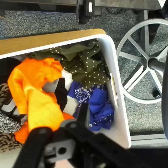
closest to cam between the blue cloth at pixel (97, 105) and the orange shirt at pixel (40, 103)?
The nearer one is the orange shirt.

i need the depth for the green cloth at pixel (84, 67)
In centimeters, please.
Somewhere near 41.1cm.

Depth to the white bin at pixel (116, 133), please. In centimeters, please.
I'd say 47.8cm.

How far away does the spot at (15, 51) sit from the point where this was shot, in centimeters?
It's 33.7cm away.

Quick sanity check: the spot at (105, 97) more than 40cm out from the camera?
Yes.

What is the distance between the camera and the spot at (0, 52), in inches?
13.9in.

